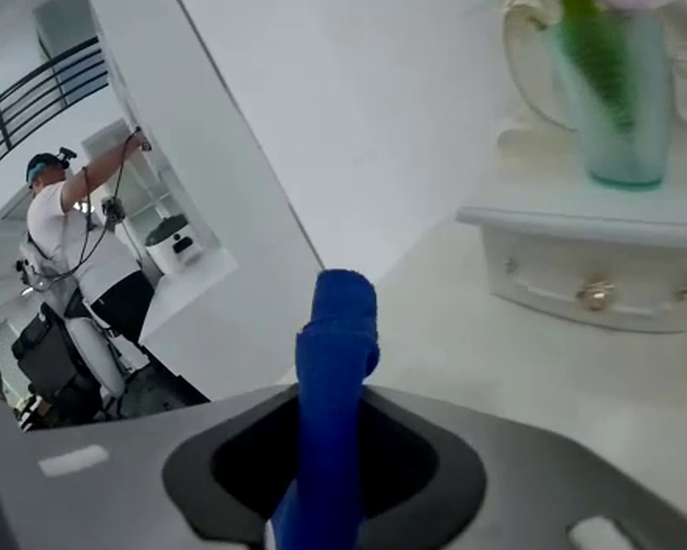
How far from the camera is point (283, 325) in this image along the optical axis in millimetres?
792

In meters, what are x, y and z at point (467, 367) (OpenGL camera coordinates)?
(0.093, -0.070, -0.161)

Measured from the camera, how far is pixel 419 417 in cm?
7.3

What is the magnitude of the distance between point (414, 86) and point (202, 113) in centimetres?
59.2

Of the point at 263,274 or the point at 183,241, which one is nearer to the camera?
the point at 263,274

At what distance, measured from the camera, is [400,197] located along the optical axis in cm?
41.0

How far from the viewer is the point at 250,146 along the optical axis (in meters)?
0.62

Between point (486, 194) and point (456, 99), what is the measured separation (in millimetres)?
170

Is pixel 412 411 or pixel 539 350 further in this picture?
pixel 539 350

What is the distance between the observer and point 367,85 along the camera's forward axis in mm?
295

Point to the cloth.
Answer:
(333, 371)

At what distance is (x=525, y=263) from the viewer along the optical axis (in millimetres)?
143

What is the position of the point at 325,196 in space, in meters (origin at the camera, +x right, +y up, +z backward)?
(-0.044, 0.200, -0.573)

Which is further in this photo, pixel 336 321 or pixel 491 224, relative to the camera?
pixel 491 224

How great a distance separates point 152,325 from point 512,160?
87.7cm

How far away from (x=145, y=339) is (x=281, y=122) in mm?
699

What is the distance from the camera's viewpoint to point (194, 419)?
0.210 ft

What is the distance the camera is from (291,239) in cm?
75.2
